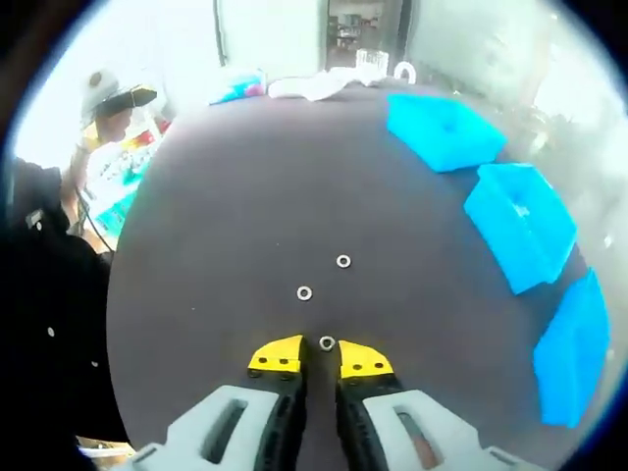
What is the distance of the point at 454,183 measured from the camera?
0.668 ft

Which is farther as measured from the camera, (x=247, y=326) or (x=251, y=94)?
(x=251, y=94)

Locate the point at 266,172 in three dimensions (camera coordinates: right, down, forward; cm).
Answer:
(-6.2, -7.3, 20.3)

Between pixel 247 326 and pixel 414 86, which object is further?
pixel 414 86

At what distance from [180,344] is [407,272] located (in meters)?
0.18

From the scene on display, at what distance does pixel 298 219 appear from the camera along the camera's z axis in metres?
0.17

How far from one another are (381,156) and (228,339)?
0.766ft

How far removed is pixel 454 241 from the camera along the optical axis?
0.16m

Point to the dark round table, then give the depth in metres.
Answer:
(195,215), 0.174 metres

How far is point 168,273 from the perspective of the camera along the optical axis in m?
0.14

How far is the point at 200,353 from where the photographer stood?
0.11m

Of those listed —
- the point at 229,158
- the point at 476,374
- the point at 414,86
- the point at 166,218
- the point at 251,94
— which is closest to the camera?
the point at 476,374

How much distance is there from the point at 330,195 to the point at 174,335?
17.9 cm

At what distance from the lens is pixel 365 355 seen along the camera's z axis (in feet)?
0.28

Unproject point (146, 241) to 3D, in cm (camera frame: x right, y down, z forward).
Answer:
(-18.7, 0.0, 15.8)

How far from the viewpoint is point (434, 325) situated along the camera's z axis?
0.13 metres

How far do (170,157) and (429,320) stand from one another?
1.243ft

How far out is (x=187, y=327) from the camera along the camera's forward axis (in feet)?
0.40
